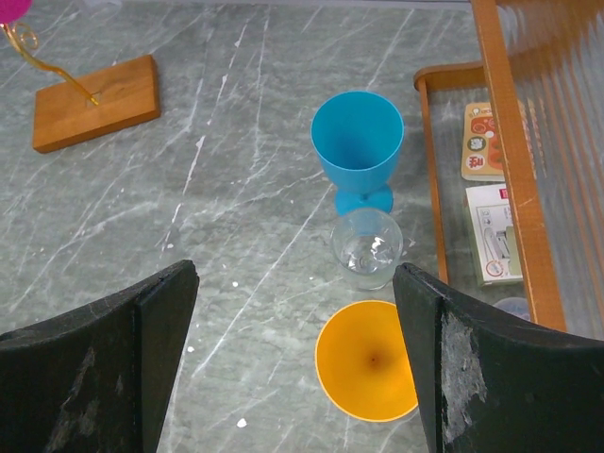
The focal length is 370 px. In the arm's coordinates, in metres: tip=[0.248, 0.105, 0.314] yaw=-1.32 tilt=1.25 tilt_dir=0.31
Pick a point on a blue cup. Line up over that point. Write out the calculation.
Blue cup: at (357, 129)
Where the gripper would land: (338, 312)
Error right in the image ~ 0.020 m
Error up in the image ~ 0.190 m
Image right, in the arm's axes = (cos(yaw), sin(yaw)) = (cos(-1.32), sin(-1.32)) = (0.248, -0.969)
Image up, in the arm's axes = (-sin(yaw), cos(yaw)) = (0.969, 0.248)
Move = error right * image right + error up * image up = 0.020 * (0.248, -0.969) + 0.190 * (0.969, 0.248) = (0.189, 0.028) m
Target = tip + move = (0.248, 0.105) + (0.189, 0.028) = (0.437, 0.133) m
Length of the move = sqrt(0.189**2 + 0.028**2) = 0.191 m
Already lined up (within 0.02 m)? 0.191 >= 0.02, so no
